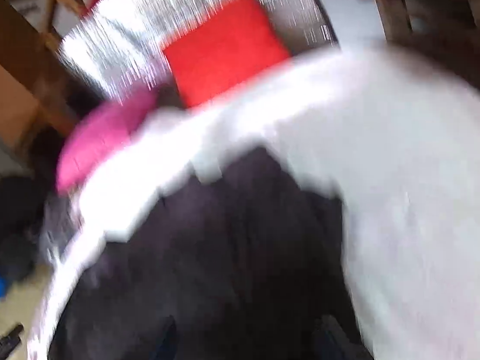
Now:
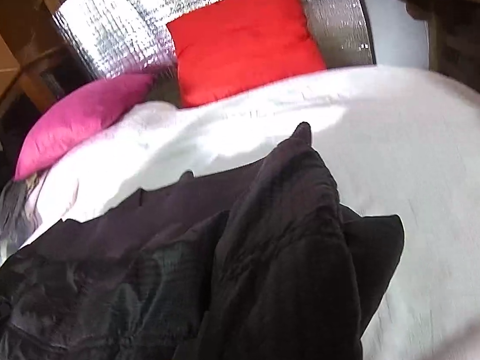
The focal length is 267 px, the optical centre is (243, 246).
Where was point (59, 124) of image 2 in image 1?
[91, 139]
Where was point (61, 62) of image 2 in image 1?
[71, 91]
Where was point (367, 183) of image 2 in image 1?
[309, 128]
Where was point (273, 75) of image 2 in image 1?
[252, 70]
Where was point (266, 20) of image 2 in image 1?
[236, 27]
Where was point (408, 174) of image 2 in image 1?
[335, 116]
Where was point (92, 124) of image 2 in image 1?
[119, 134]
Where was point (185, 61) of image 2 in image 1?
[180, 72]
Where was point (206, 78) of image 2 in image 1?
[200, 83]
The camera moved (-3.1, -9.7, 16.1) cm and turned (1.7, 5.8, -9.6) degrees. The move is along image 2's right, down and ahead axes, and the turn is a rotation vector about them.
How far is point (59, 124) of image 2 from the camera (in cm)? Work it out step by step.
Match in image 1: (91, 139)
Lens distortion: too large to triangulate
Depth: about 47.2 cm
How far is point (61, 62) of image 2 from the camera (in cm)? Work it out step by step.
Match in image 1: (71, 91)
Lens distortion: too large to triangulate
Depth: about 66.6 cm
